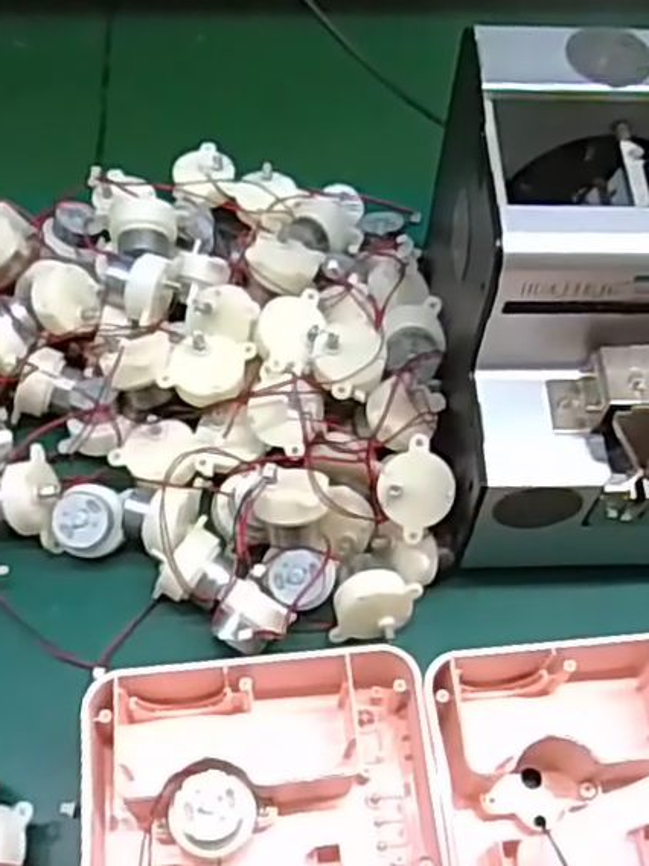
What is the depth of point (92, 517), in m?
0.408
